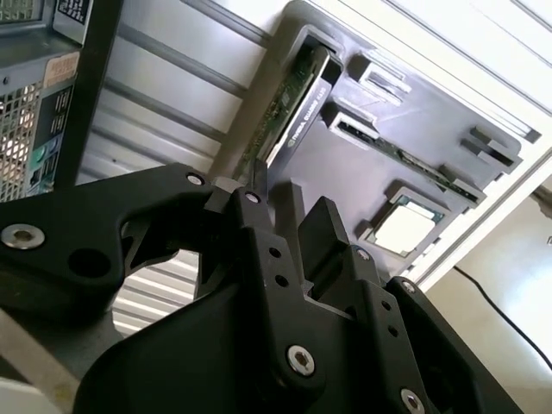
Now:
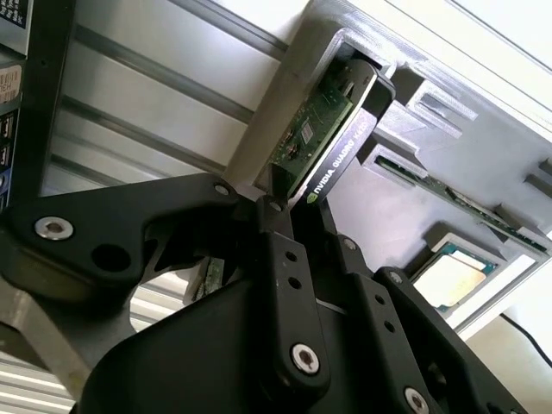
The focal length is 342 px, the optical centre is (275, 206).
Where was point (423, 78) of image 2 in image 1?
[371, 61]
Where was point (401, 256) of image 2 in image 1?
[368, 209]
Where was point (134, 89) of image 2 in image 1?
[158, 72]
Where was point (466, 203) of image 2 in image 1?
[412, 162]
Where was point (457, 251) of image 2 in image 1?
[410, 202]
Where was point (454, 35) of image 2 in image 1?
[397, 31]
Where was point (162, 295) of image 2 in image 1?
hidden
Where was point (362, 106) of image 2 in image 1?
[321, 77]
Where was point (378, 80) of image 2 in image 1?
[331, 59]
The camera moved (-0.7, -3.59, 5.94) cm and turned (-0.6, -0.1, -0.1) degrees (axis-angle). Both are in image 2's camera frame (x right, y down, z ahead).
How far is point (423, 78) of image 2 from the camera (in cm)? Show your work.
In image 1: (371, 61)
Lens distortion: small
Without the rotation = (371, 61) rotated by (0.6, 0.1, 0.1) degrees = (372, 57)
Disparity in x = 372 - 423 = -51 px
Pixels from centre = 372 - 275 = 97 px
Depth = (focal length * move right - pixels from centre * move ahead) / disparity = (342 * (-0.7) - 97 * 5.94) / (-51) = (-239.4 - 576.18) / (-51) = -815.58 / (-51) = 16.0 cm
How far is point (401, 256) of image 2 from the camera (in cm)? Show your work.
In image 1: (368, 209)
Lens distortion: small
Without the rotation = (368, 209) rotated by (0.6, 0.1, 0.1) degrees = (369, 206)
Disparity in y = 206 - 256 = -50 px
Pixels from centre = 206 - 206 = 0 px
Depth = (focal length * move down - pixels from centre * move ahead) / disparity = (342 * (-3.59) - 0 * 5.94) / (-50) = (-1227.78 - 0) / (-50) = -1227.78 / (-50) = 24.6 cm
